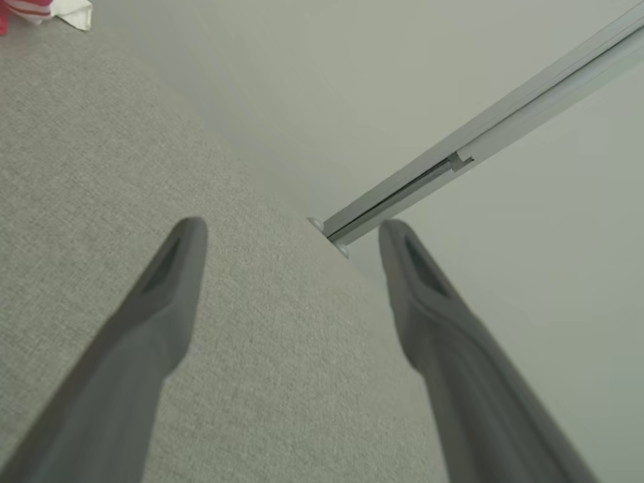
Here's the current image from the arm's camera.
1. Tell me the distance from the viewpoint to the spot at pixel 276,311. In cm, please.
32.4 cm
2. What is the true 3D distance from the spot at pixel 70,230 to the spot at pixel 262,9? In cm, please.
50.5 cm
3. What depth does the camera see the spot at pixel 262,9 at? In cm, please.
61.2 cm
